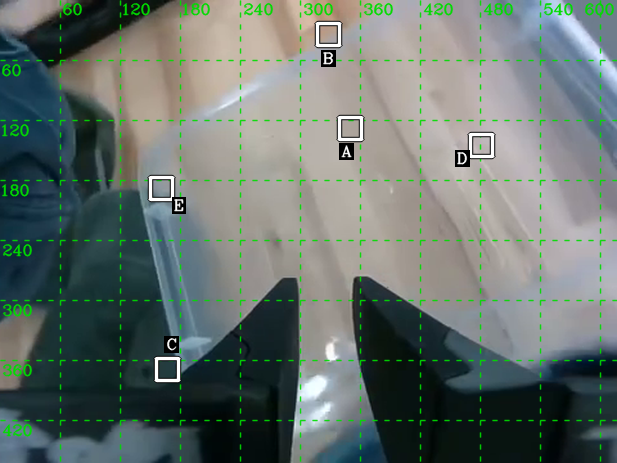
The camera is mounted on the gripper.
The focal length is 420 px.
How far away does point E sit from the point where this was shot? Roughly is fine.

about 449 millimetres

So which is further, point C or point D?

point D

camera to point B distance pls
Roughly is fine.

about 448 millimetres

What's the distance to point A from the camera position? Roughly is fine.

about 405 millimetres

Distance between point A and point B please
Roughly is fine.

about 122 millimetres

